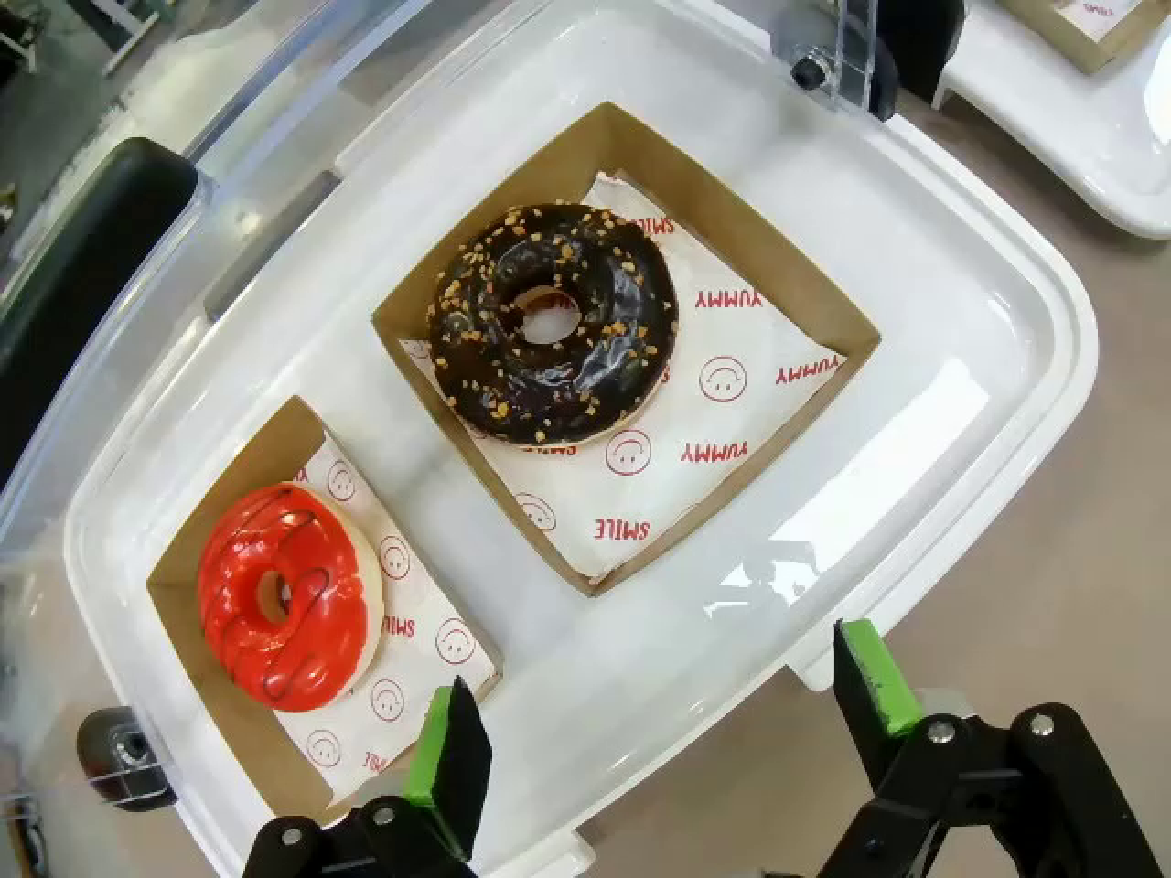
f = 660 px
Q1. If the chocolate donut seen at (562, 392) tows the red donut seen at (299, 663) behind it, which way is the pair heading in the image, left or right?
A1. right

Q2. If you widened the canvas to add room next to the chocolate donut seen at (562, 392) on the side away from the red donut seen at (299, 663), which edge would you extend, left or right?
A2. right

